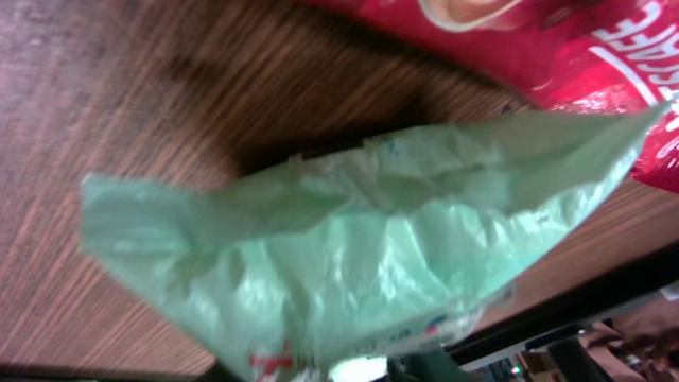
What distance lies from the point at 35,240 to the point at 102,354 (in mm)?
83

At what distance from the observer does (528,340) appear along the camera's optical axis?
26.7 cm

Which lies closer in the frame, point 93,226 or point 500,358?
point 93,226

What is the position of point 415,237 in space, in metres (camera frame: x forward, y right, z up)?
(0.052, 0.012, -0.007)

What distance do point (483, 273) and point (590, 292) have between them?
0.853 feet

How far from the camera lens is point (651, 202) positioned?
0.149m

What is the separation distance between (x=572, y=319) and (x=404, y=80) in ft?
0.899

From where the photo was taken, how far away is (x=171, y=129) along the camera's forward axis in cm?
6.2

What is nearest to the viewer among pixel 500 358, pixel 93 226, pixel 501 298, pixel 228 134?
pixel 93 226

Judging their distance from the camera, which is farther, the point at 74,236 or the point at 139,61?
the point at 74,236

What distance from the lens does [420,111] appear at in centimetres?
7.4

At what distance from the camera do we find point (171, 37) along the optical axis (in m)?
0.050

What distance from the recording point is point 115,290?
9.9 centimetres

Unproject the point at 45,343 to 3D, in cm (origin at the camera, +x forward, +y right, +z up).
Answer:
(11.4, -9.8, -5.1)

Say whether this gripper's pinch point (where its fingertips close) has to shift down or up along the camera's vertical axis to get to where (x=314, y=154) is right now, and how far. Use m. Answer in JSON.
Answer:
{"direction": "up", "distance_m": 0.042}

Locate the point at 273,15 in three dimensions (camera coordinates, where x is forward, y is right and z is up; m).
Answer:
(0.051, -0.009, 0.026)

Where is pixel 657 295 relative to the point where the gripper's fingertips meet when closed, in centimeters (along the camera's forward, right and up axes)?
(13.9, 22.0, -3.7)

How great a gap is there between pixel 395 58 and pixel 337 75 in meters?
0.011

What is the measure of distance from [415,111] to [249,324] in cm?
5.2

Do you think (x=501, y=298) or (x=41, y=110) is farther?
(x=501, y=298)

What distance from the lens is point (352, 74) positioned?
0.205 ft

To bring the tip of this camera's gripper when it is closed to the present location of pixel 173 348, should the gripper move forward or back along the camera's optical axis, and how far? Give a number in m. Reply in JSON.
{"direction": "forward", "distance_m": 0.051}

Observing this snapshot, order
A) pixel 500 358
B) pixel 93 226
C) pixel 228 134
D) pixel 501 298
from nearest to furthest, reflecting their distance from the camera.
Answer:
1. pixel 93 226
2. pixel 228 134
3. pixel 501 298
4. pixel 500 358

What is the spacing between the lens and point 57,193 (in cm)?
6.7

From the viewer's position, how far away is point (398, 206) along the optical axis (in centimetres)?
5.2

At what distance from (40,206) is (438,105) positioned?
8.4 cm

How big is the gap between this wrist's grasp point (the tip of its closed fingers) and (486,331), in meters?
0.240
